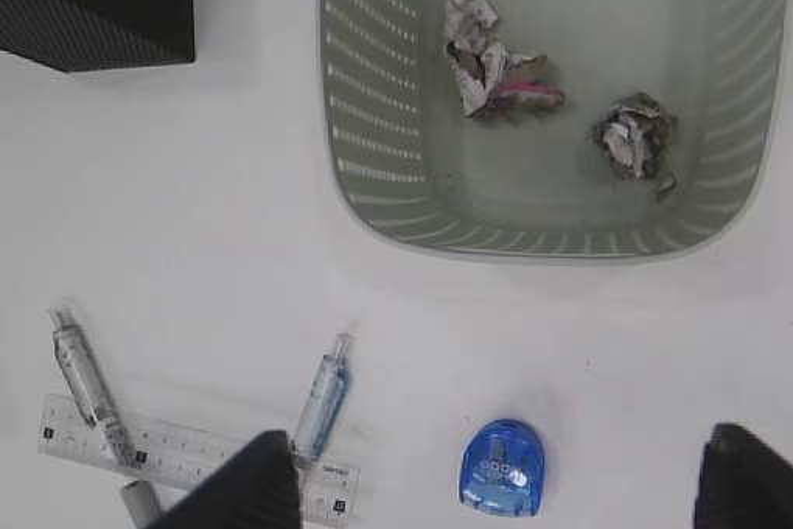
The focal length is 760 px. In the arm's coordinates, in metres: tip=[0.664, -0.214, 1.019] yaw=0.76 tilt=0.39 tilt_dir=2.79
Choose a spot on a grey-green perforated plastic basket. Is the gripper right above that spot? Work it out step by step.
Grey-green perforated plastic basket: at (349, 134)
Going straight down, the gripper lands at: (573, 306)
Gap right in the picture ≈ -0.080 m
Gap up in the picture ≈ 0.069 m
Picture right, in the arm's axes = (cos(yaw), sin(yaw)) = (cos(0.76), sin(0.76)) = (0.725, 0.689)
Picture up, in the arm's axes = (-sin(yaw), cos(yaw)) = (-0.689, 0.725)
Move = gap right · picture right + gap up · picture up = -0.080 · (0.725, 0.689) + 0.069 · (-0.689, 0.725) = (-0.106, -0.005) m
Target = tip + move = (0.664, -0.214) + (-0.106, -0.005) = (0.558, -0.219) m
Length of the move = √((-0.106)² + (-0.005)²) = 0.106 m
Lined up (within 0.02 m)? 0.106 ≥ 0.02, so no
